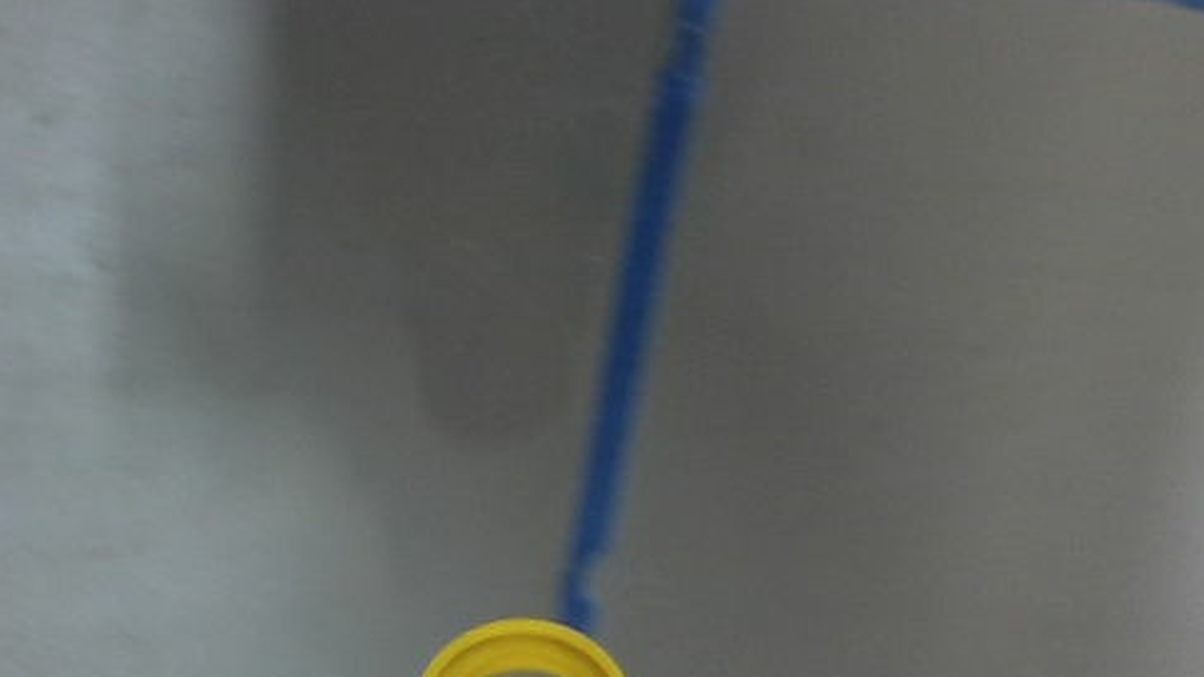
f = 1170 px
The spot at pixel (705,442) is 0.0 cm above the table.
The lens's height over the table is 24.2 cm.
